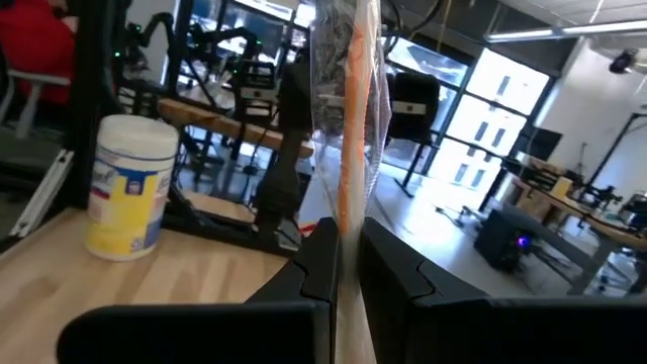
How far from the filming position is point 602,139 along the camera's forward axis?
4.454 metres

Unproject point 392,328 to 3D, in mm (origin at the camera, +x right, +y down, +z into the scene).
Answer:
(16, 33, 72)

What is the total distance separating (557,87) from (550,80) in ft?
0.514

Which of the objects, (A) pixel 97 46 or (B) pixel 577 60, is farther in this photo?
(B) pixel 577 60

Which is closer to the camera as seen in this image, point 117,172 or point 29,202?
point 117,172

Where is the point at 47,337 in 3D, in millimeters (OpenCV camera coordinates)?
(-310, 180, 369)

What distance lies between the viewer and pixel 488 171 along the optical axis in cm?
483.4

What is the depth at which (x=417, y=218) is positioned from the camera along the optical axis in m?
3.509

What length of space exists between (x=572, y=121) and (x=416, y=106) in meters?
5.376

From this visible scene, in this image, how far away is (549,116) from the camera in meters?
4.505

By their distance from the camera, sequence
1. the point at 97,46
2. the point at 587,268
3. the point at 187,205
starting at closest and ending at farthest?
the point at 97,46 < the point at 187,205 < the point at 587,268

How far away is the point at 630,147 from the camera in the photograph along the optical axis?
10.593ft

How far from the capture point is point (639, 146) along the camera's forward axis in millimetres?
3222

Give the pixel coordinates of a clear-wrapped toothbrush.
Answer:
(349, 91)

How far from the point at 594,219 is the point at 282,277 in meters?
3.419

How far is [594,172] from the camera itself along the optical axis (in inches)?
133.13

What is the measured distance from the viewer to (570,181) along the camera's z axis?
299.0cm

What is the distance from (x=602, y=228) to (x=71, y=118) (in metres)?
3.323
